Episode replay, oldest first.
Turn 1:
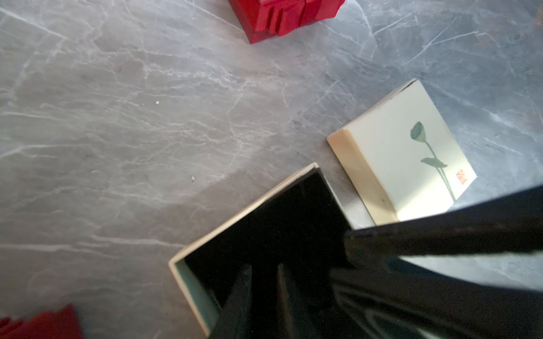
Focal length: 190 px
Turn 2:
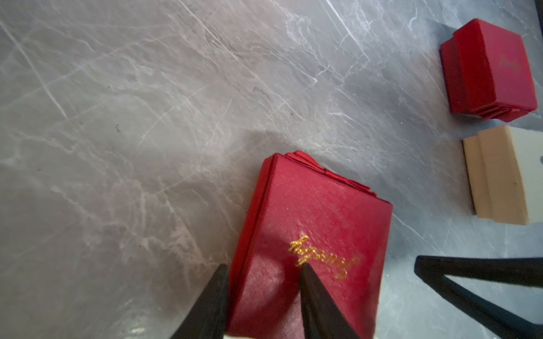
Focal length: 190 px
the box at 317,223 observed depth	4 inches
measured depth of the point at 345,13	7 inches
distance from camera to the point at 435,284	5 inches
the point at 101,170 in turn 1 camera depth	4 inches
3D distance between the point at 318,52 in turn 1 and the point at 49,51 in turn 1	7 inches
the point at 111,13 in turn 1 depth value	5 inches
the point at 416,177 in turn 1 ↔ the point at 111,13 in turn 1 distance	9 inches
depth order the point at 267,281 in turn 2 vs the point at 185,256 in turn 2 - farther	the point at 185,256 in turn 2
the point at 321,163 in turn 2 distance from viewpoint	6 inches
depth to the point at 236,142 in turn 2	5 inches
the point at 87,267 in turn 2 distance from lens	4 inches
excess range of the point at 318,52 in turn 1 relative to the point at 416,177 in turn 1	1 inch
